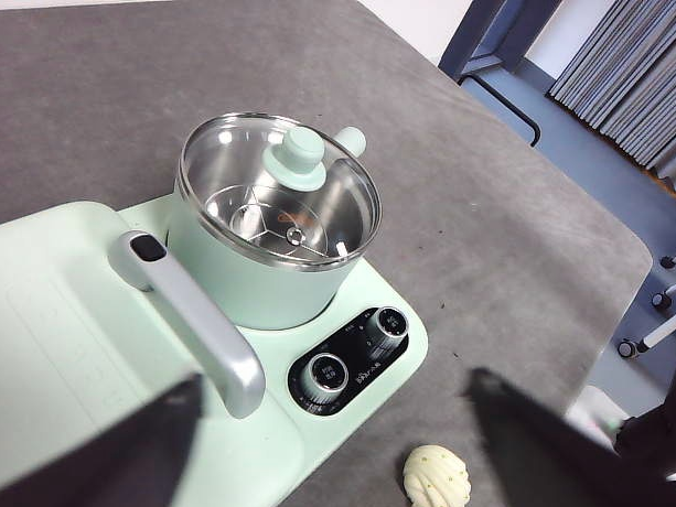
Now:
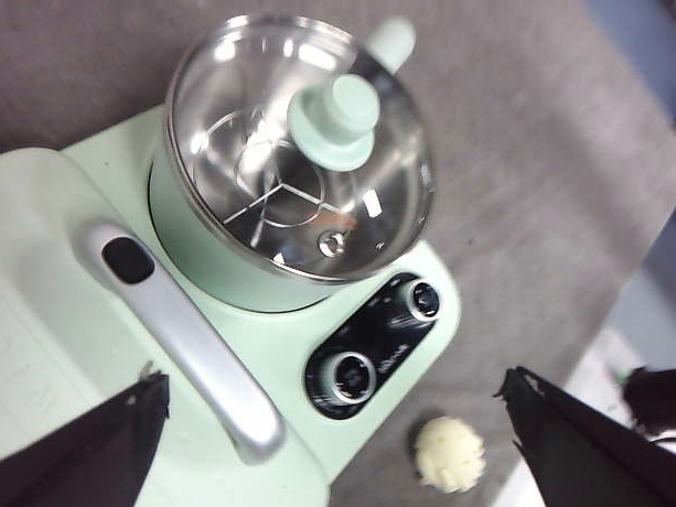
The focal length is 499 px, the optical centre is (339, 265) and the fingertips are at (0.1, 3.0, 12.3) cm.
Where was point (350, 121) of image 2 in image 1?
[304, 150]
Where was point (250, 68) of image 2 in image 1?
[240, 153]
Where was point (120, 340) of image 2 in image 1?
[140, 320]
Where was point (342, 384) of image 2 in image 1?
[320, 377]
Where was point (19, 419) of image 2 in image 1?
[56, 363]
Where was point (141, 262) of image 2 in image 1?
[157, 249]
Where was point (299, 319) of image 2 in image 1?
[287, 335]
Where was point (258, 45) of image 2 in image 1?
[244, 136]
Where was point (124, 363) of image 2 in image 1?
[141, 336]
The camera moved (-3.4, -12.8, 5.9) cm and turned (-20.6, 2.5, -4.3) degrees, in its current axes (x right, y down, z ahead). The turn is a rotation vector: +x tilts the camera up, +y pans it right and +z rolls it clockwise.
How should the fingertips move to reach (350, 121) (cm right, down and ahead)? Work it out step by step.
In image 1: (304, 150)
Lens distortion: small
Corrected for the turn = (304, 150) rotated by (20.6, -2.5, 4.3) degrees = (292, -71)
Shift in y = -71 - 121 = -192 px
Pixels from centre = -71 - 265 = -336 px
Depth = (focal length * move down - pixels from centre * move ahead) / shift = (499 * (-12.8) - (-336) * 5.9) / (-192) = (-6387.2 - (-1982.4)) / (-192) = -4404.8 / (-192) = 22.9 cm
Right of the camera = (x - centre x) * depth / focal length = (350 - 339) * 22.9 / 499 = 0.5 cm
Down from the camera = (y - centre y) * depth / focal length = (121 - 265) * 22.9 / 499 = -6.6 cm
From the fingertips = (right, down, depth) - fingertips = (0.5, -6.6, 22.9) - (0.1, 3.0, 12.3) = (0.4, -9.6, 10.6) cm
Between the fingers? no
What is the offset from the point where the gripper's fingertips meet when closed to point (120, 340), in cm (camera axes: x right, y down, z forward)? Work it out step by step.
In image 1: (140, 320)
Lens distortion: small
Corrected for the turn = (140, 320) rotated by (20.6, -2.5, 4.3) degrees = (111, 120)
Shift in y = 120 - 340 = -220 px
Pixels from centre = 120 - 265 = -145 px
Depth = (focal length * move down - pixels from centre * move ahead) / shift = (499 * (-12.8) - (-145) * 5.9) / (-220) = (-6387.2 - (-855.5)) / (-220) = -5531.7 / (-220) = 25.1 cm
Right of the camera = (x - centre x) * depth / focal length = (120 - 339) * 25.1 / 499 = -11.0 cm
Down from the camera = (y - centre y) * depth / focal length = (340 - 265) * 25.1 / 499 = 3.8 cm
From the fingertips = (right, down, depth) - fingertips = (-11.0, 3.8, 25.1) - (0.1, 3.0, 12.3) = (-11.1, 0.8, 12.8) cm
Between the fingers? no
